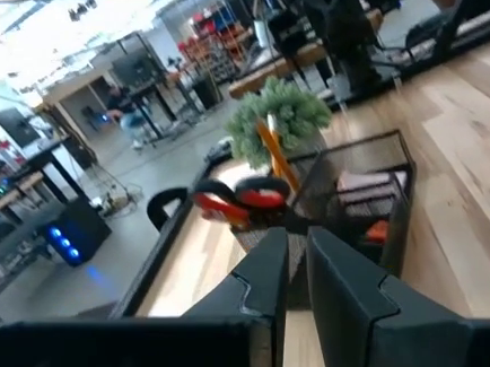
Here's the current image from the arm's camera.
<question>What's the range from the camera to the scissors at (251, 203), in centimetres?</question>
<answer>25.9 centimetres</answer>
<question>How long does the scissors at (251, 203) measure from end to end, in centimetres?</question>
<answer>6.6 centimetres</answer>
